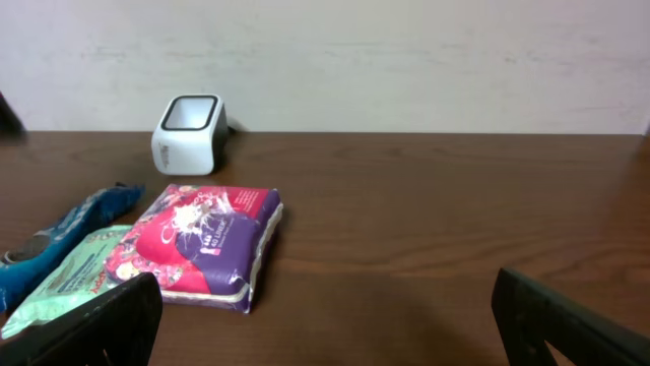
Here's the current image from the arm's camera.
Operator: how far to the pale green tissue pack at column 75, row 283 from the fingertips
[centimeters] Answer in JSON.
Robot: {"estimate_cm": 27.4}
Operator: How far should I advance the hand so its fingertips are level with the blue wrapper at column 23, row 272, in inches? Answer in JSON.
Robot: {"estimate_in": 6.2}
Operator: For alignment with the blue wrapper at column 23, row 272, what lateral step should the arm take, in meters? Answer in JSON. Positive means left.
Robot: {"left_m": 0.267}
